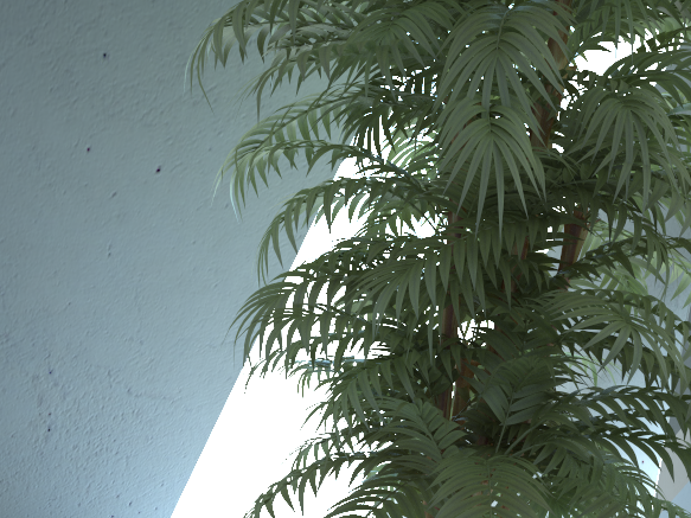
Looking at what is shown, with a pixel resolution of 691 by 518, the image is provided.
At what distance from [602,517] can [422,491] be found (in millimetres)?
292

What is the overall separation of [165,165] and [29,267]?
413 mm

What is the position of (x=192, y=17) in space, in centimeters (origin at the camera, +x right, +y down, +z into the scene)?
(-31, -49, 218)

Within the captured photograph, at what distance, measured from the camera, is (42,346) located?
2596mm

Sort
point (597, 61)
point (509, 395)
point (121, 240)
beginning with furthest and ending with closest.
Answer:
point (597, 61), point (121, 240), point (509, 395)

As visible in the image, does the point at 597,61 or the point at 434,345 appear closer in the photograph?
the point at 434,345

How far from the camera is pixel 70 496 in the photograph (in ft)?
9.67

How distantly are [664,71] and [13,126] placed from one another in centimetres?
132

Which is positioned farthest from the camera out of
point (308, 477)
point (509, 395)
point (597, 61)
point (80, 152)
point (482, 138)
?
point (597, 61)

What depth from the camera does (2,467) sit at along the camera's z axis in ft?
9.24

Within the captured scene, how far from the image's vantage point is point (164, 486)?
3.02 meters

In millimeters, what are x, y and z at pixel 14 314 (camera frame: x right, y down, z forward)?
(-798, 134, 2516)

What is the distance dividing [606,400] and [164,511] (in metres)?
1.97

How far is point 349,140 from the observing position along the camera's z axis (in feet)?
8.04

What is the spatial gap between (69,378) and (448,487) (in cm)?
164

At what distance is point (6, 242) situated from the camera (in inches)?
94.1

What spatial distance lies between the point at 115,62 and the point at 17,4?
8.8 inches

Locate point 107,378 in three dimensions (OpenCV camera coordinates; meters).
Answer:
(-0.62, 0.31, 2.71)

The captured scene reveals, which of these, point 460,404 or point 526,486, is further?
point 460,404

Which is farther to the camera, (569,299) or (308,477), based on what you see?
(308,477)

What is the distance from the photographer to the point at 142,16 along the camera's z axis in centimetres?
215

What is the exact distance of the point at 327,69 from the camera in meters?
1.36

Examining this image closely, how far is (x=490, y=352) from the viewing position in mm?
1548
